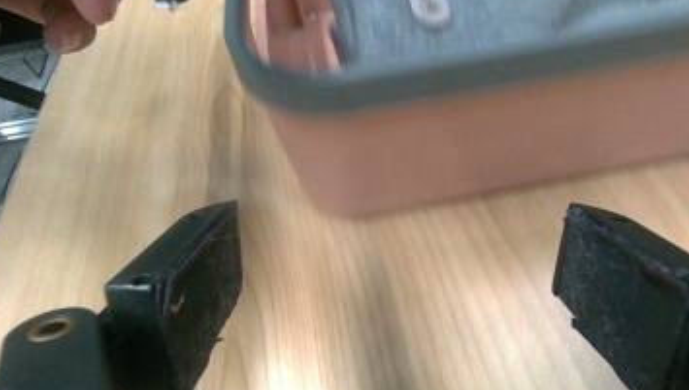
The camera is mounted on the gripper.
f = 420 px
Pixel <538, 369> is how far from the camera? 5.9 in
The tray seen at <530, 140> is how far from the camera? 6.5 in
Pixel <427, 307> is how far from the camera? 6.7 in
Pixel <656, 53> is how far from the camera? 5.1 in
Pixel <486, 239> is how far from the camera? 7.2 in
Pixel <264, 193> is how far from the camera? 8.4 in
